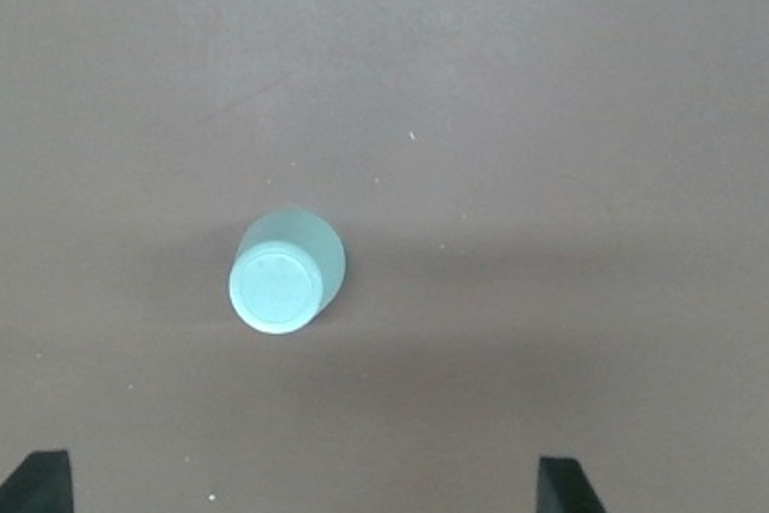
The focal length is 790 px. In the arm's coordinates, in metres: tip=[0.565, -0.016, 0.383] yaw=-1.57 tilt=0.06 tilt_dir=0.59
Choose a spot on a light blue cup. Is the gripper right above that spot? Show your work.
Light blue cup: pixel (289, 265)
Going straight down, the gripper lands at: (363, 237)
Offset right in the image ≈ -0.041 m
Offset up in the image ≈ -0.005 m
Image right, in the arm's axes = (cos(yaw), sin(yaw)) = (cos(-1.57), sin(-1.57)) = (0.001, -1.000)
Image up, in the arm's axes = (-sin(yaw), cos(yaw)) = (1.000, 0.001)
Move = offset right × image right + offset up × image up = -0.041 × (0.001, -1.000) + (-0.005) × (1.000, 0.001) = (-0.005, 0.041) m
Target = tip + move = (0.565, -0.016) + (-0.005, 0.041) = (0.560, 0.025) m
Length of the move = √((-0.005)² + 0.041²) = 0.041 m
Lined up (within 0.02 m)? 0.041 ≥ 0.02, so no
